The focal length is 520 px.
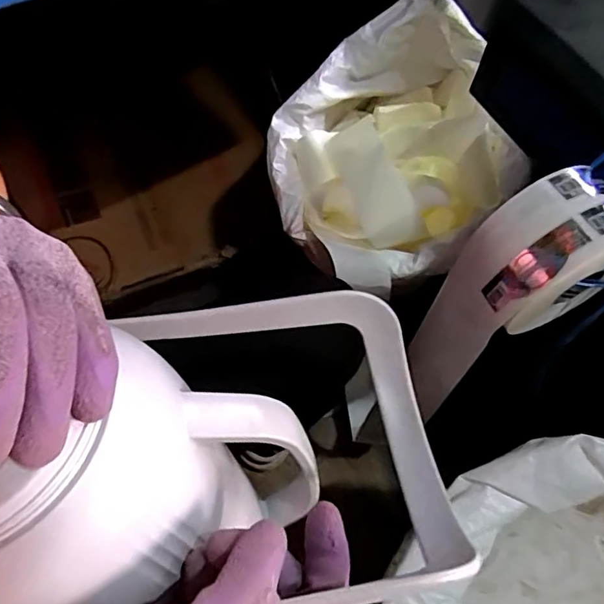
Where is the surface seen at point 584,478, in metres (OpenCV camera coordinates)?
(0.225, 0.140, 0.415)

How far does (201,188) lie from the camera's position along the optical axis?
3.341 feet

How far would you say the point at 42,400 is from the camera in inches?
6.80

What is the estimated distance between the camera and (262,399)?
11.02 inches

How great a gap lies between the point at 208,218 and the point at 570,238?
29.12 inches

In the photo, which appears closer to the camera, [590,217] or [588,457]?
[590,217]

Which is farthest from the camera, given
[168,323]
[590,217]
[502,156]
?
[502,156]

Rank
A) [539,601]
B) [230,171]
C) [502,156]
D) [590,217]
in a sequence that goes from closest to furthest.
[590,217] < [539,601] < [502,156] < [230,171]

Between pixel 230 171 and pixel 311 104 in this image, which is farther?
pixel 230 171

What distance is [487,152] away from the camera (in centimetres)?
66.7

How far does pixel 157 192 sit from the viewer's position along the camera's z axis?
1.010 metres

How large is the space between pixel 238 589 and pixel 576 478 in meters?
0.326

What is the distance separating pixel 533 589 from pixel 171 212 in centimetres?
83.0

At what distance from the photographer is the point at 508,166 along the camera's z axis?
2.188 ft

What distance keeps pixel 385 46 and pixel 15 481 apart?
72.0 centimetres

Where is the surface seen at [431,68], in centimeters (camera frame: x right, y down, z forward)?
(21.9, -39.4, 87.0)

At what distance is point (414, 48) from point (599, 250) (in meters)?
0.602

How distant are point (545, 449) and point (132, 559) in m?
0.344

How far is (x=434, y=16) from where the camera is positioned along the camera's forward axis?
0.705 metres

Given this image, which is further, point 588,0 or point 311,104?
point 311,104

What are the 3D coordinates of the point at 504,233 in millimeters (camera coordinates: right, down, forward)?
(154, -52, 395)

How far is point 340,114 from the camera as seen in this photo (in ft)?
2.841

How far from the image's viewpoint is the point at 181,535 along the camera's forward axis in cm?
23.4
